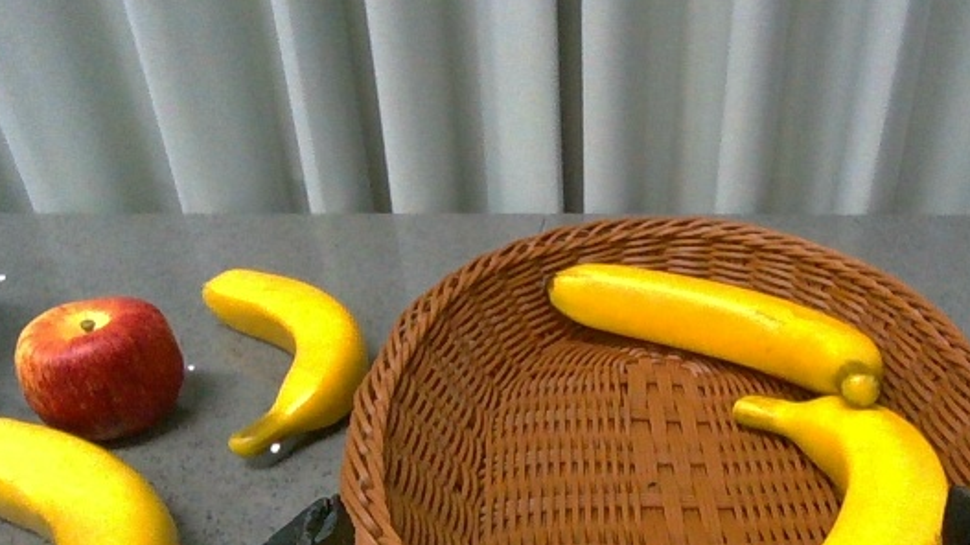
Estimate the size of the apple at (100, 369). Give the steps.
Actual size ≈ 7.0 cm
Opposite edges: (83, 301), (117, 436)
Size in the image = √((117 - 83)² + (436 - 301)²) = 139 px
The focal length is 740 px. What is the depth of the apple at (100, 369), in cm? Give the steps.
Depth = focal length · actual size / size in the image = 740 · 7.0 / 139 = 37.3 cm
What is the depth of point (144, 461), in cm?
36.0
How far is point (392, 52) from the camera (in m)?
0.595
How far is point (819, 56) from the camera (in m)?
0.609
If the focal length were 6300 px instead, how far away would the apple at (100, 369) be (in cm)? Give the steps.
Depth = focal length · actual size / size in the image = 6300 · 7.0 / 139 = 317.3 cm
